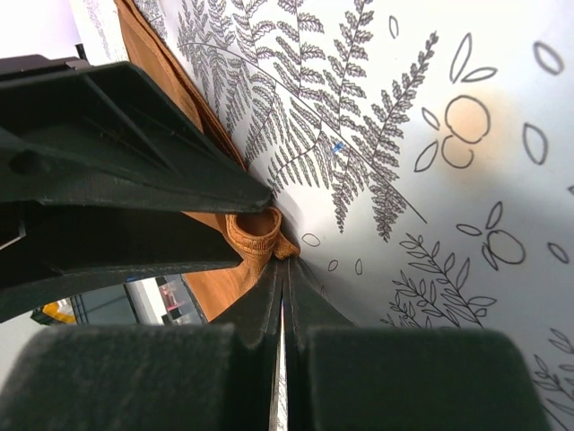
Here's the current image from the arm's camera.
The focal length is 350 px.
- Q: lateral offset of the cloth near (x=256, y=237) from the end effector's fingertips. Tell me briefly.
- Around 1.0 centimetres left.
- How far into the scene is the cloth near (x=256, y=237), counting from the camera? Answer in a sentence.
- That's 13.1 centimetres.
